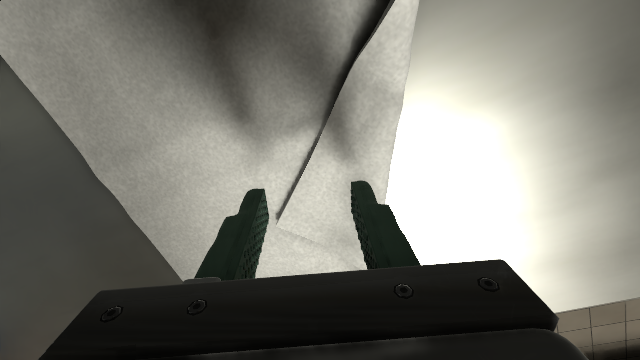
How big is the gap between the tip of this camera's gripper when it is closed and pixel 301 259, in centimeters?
9.3

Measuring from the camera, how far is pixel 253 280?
0.244 feet

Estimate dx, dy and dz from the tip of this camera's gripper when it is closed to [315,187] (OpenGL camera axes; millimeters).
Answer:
(3, 6, -40)

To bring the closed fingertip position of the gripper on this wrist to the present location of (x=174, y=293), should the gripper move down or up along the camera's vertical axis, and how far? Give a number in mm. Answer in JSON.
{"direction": "down", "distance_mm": 18}

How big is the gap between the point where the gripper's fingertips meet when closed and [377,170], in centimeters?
5.3

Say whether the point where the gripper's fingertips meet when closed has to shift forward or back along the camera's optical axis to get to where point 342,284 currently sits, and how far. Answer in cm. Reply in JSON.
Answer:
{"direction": "back", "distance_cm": 9.2}

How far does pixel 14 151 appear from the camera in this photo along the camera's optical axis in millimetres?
227

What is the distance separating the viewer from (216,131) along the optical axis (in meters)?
0.197

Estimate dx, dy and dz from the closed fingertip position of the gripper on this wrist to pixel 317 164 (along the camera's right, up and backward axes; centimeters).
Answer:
(0.5, 2.2, -3.1)

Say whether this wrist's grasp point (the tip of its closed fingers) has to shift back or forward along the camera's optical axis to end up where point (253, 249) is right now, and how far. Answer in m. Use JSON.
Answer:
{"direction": "back", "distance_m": 0.041}

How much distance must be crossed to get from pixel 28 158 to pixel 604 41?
41.2 centimetres

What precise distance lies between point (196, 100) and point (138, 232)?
0.475 feet

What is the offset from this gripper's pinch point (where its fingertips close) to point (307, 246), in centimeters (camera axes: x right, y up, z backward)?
(-0.4, -4.4, -6.9)

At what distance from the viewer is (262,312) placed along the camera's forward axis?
0.213 feet

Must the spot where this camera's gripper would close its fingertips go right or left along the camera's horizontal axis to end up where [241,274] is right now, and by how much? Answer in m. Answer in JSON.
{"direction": "left", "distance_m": 0.023}

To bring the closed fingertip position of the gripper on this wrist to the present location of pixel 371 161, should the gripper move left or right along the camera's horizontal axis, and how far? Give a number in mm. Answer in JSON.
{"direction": "right", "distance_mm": 40}

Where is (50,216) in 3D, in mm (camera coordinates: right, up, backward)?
(-247, -33, -254)

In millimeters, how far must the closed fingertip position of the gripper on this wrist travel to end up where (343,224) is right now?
60

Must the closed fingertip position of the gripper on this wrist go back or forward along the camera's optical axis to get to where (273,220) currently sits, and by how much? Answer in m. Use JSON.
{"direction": "forward", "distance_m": 0.062}

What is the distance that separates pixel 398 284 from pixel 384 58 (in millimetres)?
128
